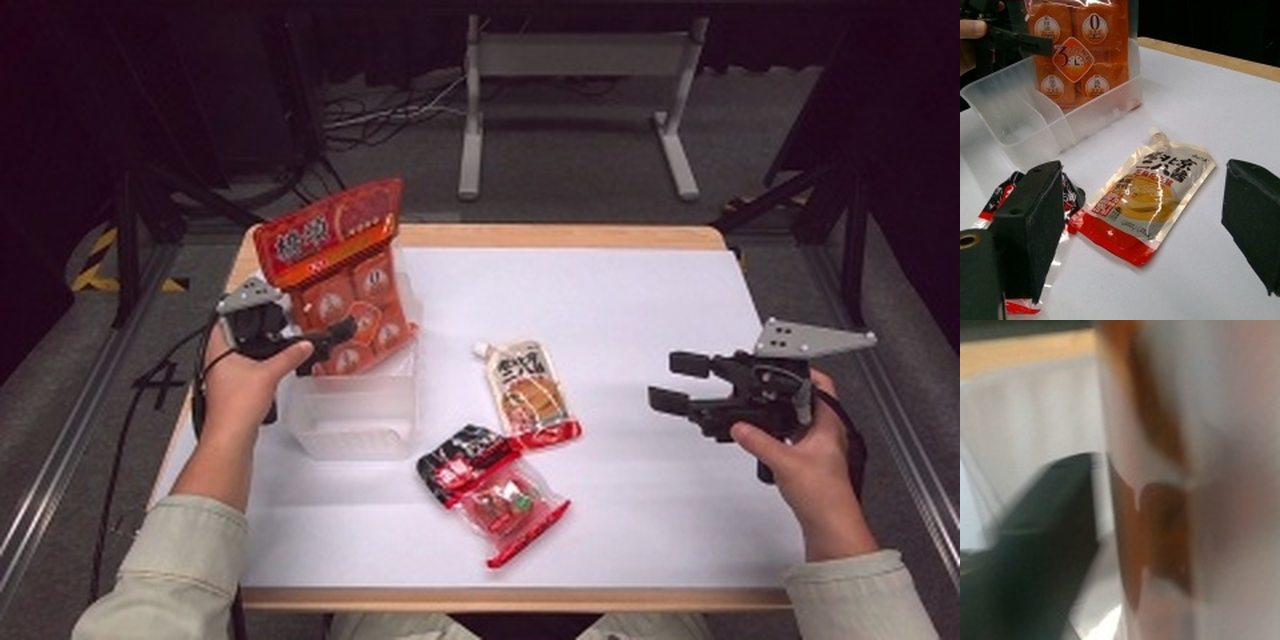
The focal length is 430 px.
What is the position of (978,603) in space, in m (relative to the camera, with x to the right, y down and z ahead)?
(-0.019, 0.017, 0.064)

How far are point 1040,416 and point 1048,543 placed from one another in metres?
0.098

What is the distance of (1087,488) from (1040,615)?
1.06 inches

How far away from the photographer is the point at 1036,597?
0.240 feet

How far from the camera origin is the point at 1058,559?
0.078m

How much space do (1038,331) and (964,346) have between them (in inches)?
57.72

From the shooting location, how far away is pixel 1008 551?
0.233 ft

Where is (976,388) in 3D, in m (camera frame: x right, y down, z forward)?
(-0.044, -0.028, 0.145)

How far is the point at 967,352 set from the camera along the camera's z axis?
354 mm

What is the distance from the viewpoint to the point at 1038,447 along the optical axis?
170 millimetres

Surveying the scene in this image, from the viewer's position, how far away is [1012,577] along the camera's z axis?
72 mm

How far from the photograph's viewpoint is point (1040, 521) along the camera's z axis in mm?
74

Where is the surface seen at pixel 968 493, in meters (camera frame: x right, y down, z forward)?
(-0.076, 0.008, 0.239)

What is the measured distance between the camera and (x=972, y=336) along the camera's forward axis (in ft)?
5.428

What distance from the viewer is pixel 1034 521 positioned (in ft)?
0.242
